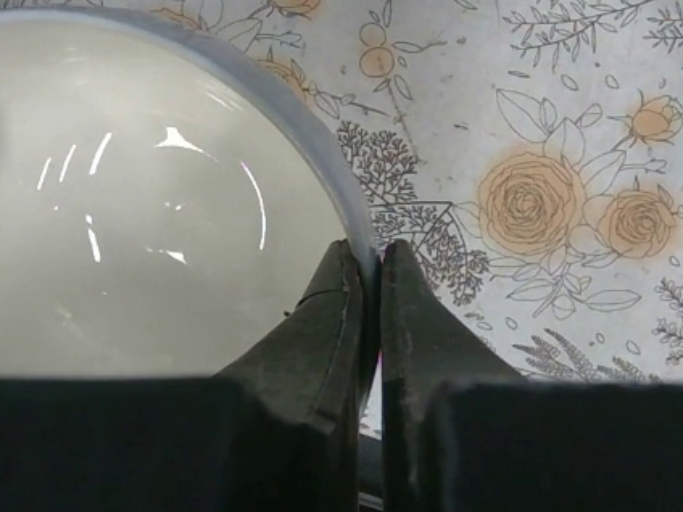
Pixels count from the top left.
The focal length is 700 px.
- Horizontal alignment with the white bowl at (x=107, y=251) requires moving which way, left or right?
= left
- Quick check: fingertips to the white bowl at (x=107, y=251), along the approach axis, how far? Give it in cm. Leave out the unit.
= 1.4
